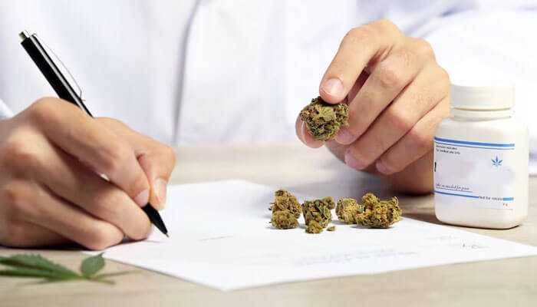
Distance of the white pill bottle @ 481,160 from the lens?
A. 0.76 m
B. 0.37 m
A
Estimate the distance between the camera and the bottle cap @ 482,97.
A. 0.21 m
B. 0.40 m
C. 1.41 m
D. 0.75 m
D
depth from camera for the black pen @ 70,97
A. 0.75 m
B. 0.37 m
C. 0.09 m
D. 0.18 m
A
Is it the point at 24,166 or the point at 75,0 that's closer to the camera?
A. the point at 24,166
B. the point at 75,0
A
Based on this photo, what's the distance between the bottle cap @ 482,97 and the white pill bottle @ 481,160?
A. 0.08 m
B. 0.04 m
B
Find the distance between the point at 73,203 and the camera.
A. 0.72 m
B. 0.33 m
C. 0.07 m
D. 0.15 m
A
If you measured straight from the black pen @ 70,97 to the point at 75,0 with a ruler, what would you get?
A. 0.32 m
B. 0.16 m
A
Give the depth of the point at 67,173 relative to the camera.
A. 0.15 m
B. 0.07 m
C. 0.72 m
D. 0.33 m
C
